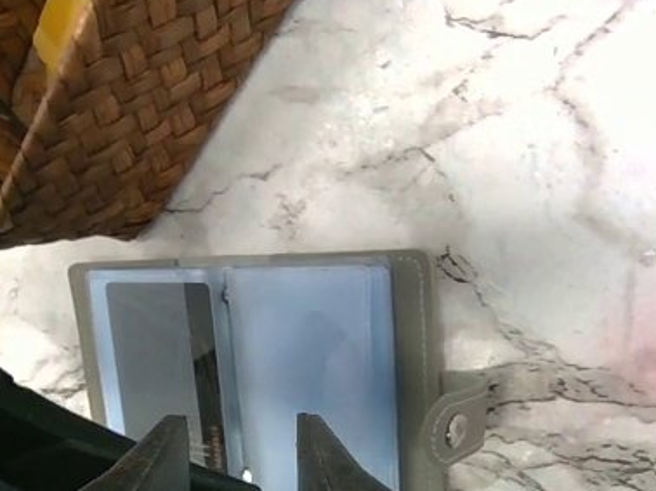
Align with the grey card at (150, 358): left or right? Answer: left
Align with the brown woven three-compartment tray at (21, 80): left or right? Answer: left
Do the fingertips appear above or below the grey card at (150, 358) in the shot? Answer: below
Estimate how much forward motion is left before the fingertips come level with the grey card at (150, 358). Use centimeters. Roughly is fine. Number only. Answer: 9
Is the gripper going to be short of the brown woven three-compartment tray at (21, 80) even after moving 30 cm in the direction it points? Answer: no
